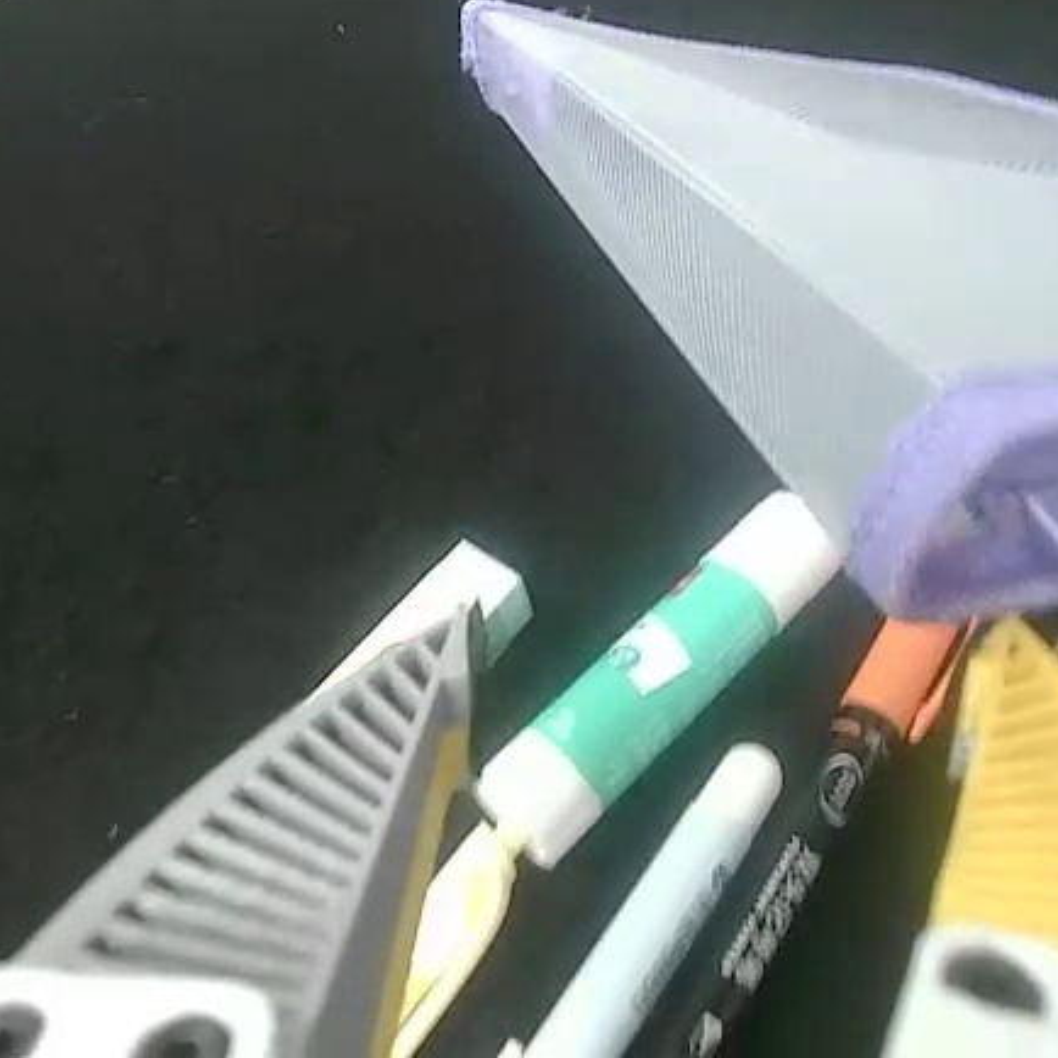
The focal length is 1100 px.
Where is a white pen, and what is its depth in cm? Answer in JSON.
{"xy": [676, 898], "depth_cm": 18.3}
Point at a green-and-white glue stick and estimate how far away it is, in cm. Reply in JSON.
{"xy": [664, 674], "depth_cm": 20.2}
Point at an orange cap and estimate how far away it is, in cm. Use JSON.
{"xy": [895, 674], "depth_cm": 20.3}
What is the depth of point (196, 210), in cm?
32.9
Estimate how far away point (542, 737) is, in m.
0.20
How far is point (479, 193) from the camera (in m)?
0.32
